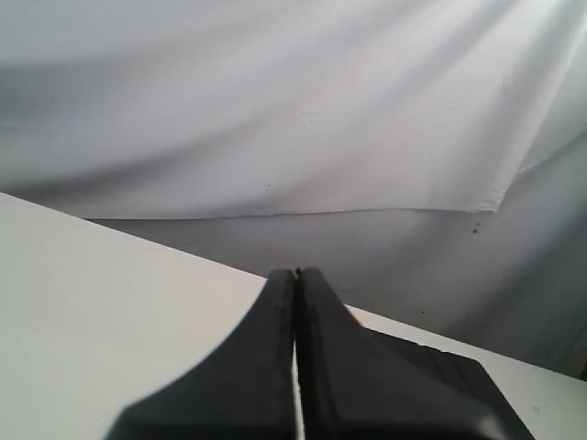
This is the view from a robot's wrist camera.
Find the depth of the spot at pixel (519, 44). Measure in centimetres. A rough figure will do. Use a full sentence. The camera is separated from the spot at pixel (519, 44) by 90 cm.
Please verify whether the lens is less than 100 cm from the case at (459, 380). yes
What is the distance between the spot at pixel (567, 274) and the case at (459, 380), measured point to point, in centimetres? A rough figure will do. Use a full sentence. The distance separating the spot at pixel (567, 274) and the case at (459, 380) is roughly 77 cm.
